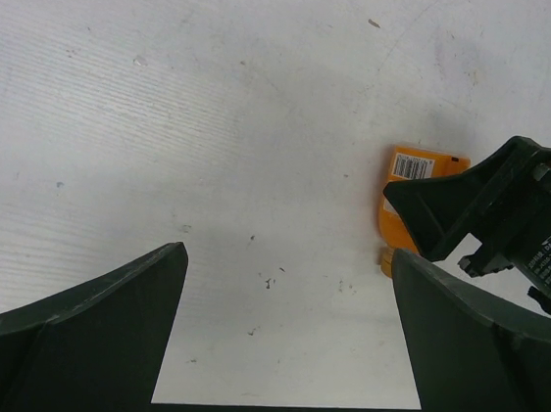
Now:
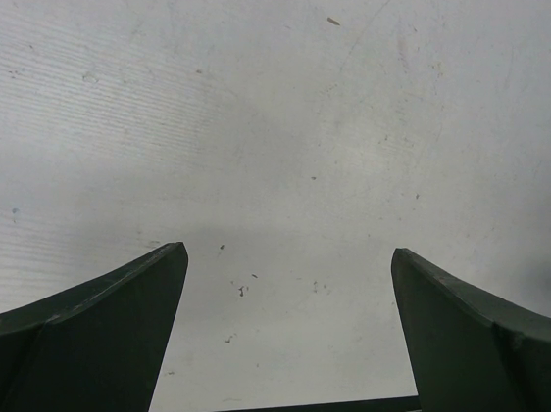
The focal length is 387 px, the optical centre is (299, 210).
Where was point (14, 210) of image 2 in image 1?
[58, 184]
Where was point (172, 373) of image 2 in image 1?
[194, 361]
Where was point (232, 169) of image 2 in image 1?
[268, 161]
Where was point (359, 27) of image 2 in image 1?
[398, 31]
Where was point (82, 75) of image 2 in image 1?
[133, 59]
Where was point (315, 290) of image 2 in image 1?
[340, 289]
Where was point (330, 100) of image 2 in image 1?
[367, 100]
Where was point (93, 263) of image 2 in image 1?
[128, 243]
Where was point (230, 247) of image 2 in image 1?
[261, 238]
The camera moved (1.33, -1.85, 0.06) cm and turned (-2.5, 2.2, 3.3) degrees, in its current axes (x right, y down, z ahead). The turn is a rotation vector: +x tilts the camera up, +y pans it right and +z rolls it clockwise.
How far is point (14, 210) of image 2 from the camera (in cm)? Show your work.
Same point in image 1: (58, 184)
Lens distortion: small
Without the rotation = (58, 184) rotated by (2.5, -2.2, -3.3) degrees = (34, 181)
Shift in y = 181 - 210 = -29 px
Pixels from centre = 181 - 210 = -29 px
Depth = (focal length * move down - pixels from centre * move ahead) / shift = (387 * (-1.85) - (-29) * 0.06) / (-29) = (-715.95 - (-1.74)) / (-29) = -714.21 / (-29) = 24.6 cm
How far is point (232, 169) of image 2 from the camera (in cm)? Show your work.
Same point in image 1: (268, 161)
Lens distortion: small
Without the rotation = (268, 161) rotated by (2.5, -2.2, -3.3) degrees = (249, 146)
Shift in y = 146 - 169 = -23 px
Pixels from centre = 146 - 210 = -64 px
Depth = (focal length * move down - pixels from centre * move ahead) / shift = (387 * (-1.85) - (-64) * 0.06) / (-23) = (-715.95 - (-3.84)) / (-23) = -712.11 / (-23) = 31.0 cm
